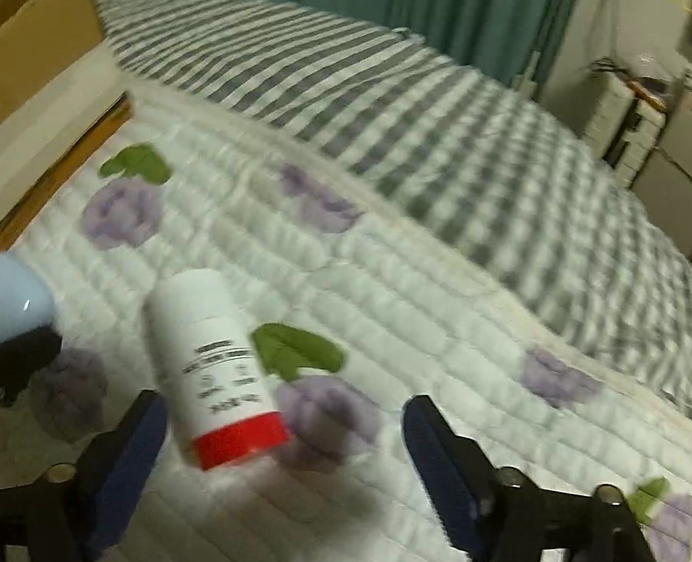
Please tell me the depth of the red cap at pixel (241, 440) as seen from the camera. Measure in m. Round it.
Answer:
Roughly 0.12m.
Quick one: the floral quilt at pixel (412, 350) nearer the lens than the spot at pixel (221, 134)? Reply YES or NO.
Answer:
YES.
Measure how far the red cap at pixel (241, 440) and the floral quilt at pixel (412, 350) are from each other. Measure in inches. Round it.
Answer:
Roughly 3in.
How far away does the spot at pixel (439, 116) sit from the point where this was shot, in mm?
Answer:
Roughly 231mm.
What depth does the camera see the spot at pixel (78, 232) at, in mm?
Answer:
Roughly 170mm.
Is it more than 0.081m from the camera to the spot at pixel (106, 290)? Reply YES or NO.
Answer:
YES.
